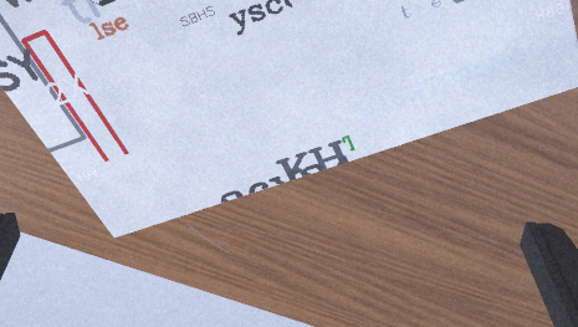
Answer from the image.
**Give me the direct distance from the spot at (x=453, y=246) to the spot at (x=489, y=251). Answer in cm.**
2.0 cm

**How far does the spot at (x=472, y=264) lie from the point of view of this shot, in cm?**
37.5 cm

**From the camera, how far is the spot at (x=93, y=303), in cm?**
141.0 cm

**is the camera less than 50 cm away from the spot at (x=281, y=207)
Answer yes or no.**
Yes

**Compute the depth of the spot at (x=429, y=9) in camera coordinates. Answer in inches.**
8.4 in

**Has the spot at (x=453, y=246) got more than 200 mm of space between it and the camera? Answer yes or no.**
Yes

